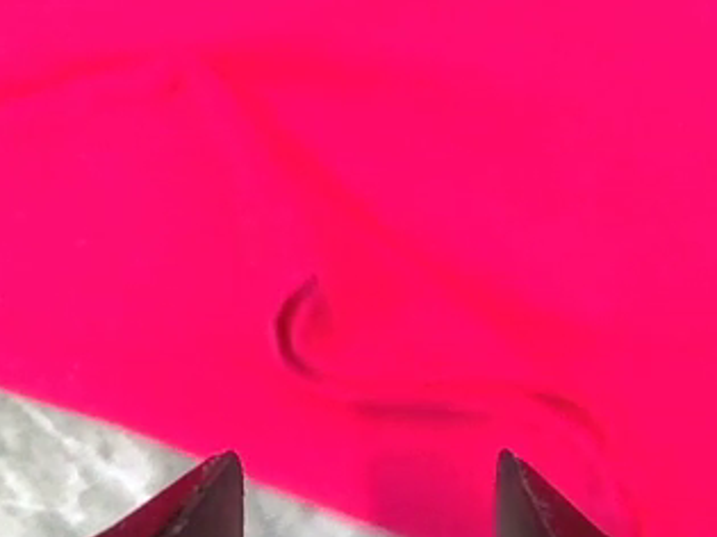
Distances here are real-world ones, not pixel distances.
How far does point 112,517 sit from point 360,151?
11.3 cm

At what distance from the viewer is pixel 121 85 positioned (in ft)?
0.653

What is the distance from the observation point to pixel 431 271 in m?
0.211

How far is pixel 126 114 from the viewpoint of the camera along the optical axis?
0.656ft

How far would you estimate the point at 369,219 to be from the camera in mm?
208

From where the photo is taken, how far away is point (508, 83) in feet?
0.667

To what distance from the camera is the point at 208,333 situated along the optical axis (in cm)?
20.9

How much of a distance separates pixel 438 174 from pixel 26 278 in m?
0.095

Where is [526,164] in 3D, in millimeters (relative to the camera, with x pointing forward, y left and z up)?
(207, -39, 23)

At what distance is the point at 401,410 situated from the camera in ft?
0.716

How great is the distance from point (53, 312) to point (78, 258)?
14mm

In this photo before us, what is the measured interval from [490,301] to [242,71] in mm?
77

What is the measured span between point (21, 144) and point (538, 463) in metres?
0.143

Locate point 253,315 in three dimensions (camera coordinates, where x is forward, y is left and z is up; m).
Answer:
(0.210, 0.024, -0.011)

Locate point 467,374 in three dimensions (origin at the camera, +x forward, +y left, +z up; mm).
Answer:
(217, -27, -26)

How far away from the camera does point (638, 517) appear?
0.227 meters

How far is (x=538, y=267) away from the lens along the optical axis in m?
0.212

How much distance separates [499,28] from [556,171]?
1.34 inches
